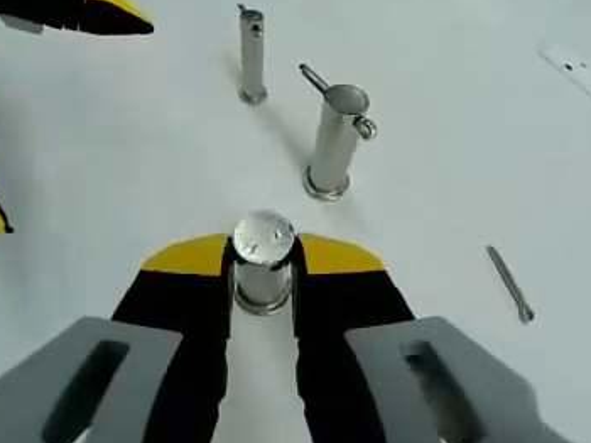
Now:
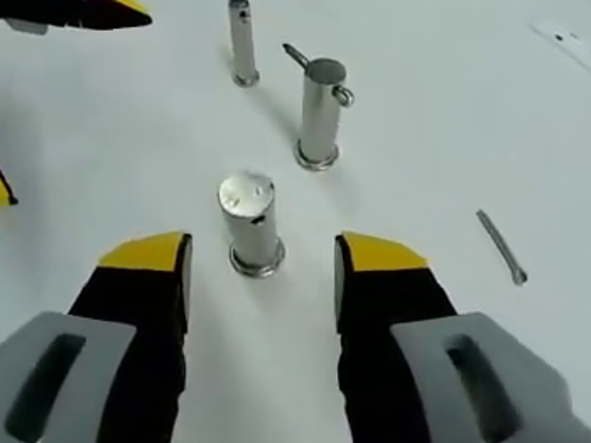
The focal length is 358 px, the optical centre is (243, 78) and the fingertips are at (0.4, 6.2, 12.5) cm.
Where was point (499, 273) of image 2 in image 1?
[507, 310]
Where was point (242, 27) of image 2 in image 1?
[253, 42]
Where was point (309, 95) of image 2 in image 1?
[327, 123]
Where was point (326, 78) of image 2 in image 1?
[347, 107]
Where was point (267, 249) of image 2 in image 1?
[278, 288]
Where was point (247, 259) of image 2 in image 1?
[255, 298]
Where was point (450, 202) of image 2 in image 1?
[459, 236]
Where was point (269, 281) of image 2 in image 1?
[274, 317]
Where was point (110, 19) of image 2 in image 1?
[110, 25]
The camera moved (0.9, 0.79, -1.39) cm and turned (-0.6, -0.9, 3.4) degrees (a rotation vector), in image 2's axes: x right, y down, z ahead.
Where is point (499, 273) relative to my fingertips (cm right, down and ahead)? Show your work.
Same point in image 1: (507, 310)
Lens distortion: too large to triangulate
Depth: about 12.9 cm
Right of the camera: about 13.4 cm
Down from the camera: about 10.2 cm
Offset = (right, down, depth) - fingertips = (13.4, 10.2, 12.9) - (0.4, 6.2, 12.5) = (13.0, 4.0, 0.4) cm
Between the fingers? no
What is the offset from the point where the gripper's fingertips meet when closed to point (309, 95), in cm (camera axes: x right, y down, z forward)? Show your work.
Same point in image 1: (327, 123)
Lens distortion: small
Corrected for the turn = (327, 123) rotated by (0.6, 0.9, -3.4) degrees = (335, 114)
Disparity in x = 335 - 309 = 26 px
Pixels from centre = 335 - 243 = 92 px
Depth = (focal length * move right - pixels from centre * move ahead) / disparity = (358 * 0.9 - 92 * (-1.39)) / 26 = (322.2 - (-127.88)) / 26 = 450.08 / 26 = 17.3 cm
Right of the camera = (x - centre x) * depth / focal length = (309 - 243) * 17.3 / 358 = 3.2 cm
Down from the camera = (y - centre y) * depth / focal length = (95 - 78) * 17.3 / 358 = 0.8 cm
Offset = (right, down, depth) - fingertips = (3.2, 0.8, 17.3) - (0.4, 6.2, 12.5) = (2.8, -5.4, 4.8) cm
Between the fingers? no
